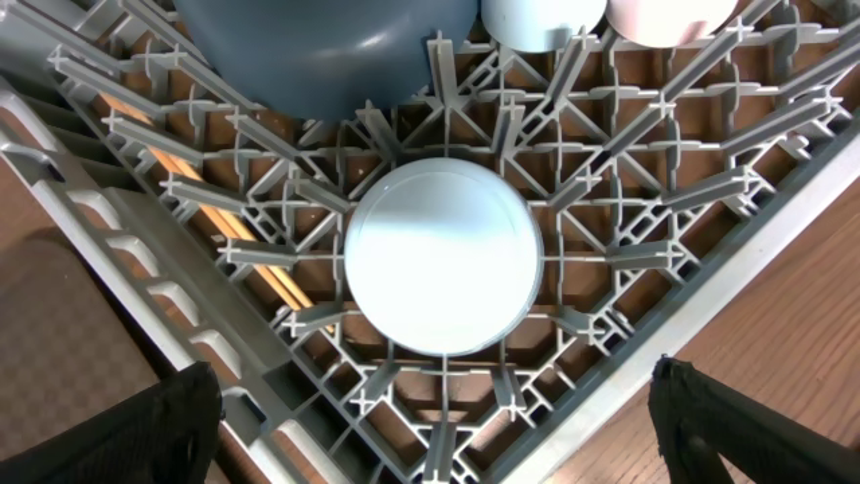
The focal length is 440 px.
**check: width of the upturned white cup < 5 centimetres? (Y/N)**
N

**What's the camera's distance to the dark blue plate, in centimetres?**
Approximately 22.9 centimetres.

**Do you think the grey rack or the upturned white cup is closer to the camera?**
That would be the upturned white cup.

